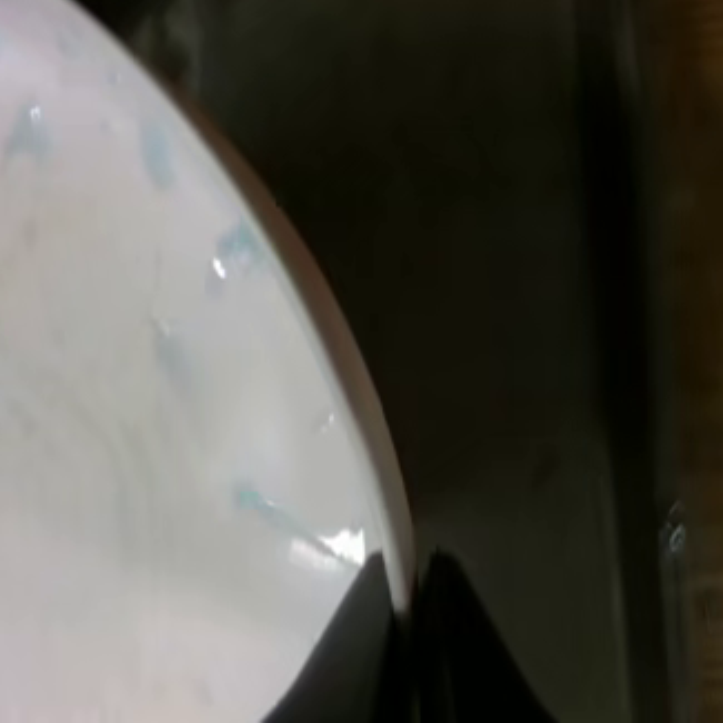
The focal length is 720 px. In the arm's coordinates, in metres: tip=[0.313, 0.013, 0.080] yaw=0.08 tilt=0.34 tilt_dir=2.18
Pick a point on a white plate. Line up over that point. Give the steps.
White plate: pixel (41, 392)
Where the gripper would land: (474, 414)
Gap right in the picture ≈ -0.076 m
Gap up in the picture ≈ 0.015 m
Picture right, in the arm's axes = (cos(yaw), sin(yaw)) = (cos(0.08), sin(0.08)) = (0.997, 0.080)
Picture up, in the arm's axes = (-sin(yaw), cos(yaw)) = (-0.080, 0.997)
Move = gap right × picture right + gap up × picture up = -0.076 × (0.997, 0.080) + 0.015 × (-0.080, 0.997) = (-0.077, 0.009) m
Target = tip + move = (0.313, 0.013) + (-0.077, 0.009) = (0.236, 0.022) m
Length of the move = √((-0.077)² + 0.009²) = 0.078 m
Lined up before moving (within 0.02 m)? 0.078 ≥ 0.02, so no
